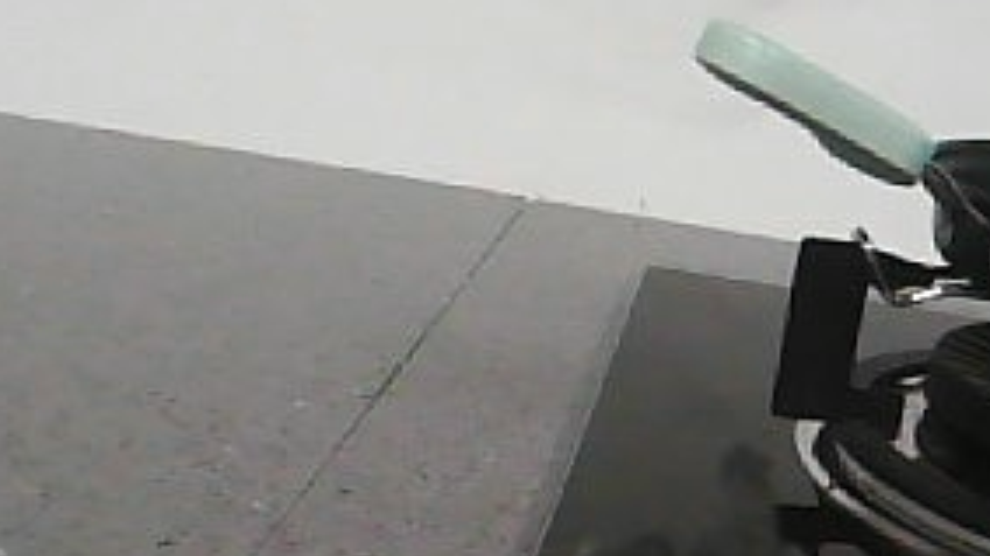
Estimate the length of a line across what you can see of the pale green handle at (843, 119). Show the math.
Physical size ≈ 6.3 cm
Edges: (700, 33), (922, 167)
Size in pixels = √((922 - 700)² + (167 - 33)²) = 259 px
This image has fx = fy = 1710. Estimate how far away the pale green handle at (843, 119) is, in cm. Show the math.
Distance from the camera = focal length · physical size / size in pixels = 1710 · 6.3 / 259 = 41.6 cm
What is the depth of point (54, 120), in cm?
75.3
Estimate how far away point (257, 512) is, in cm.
40.4
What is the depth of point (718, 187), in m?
0.746
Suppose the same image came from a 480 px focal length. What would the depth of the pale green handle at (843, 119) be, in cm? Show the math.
Distance from the camera = focal length · physical size / size in pixels = 480 · 6.3 / 259 = 11.7 cm
